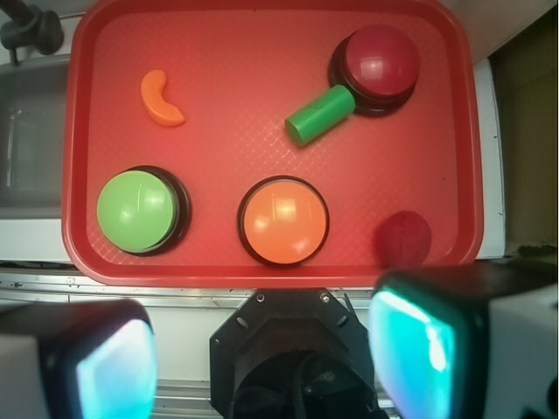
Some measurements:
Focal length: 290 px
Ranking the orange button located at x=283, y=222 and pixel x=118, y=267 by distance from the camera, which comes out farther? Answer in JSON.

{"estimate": "pixel x=118, y=267"}

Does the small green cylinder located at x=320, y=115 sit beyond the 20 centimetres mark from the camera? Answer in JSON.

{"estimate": true}

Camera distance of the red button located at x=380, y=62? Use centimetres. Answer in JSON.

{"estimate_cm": 26.3}

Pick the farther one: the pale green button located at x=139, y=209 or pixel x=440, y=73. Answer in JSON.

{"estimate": "pixel x=440, y=73"}

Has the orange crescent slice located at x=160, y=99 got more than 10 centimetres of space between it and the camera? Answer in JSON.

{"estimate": true}

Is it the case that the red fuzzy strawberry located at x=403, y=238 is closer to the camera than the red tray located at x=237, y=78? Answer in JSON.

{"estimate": true}

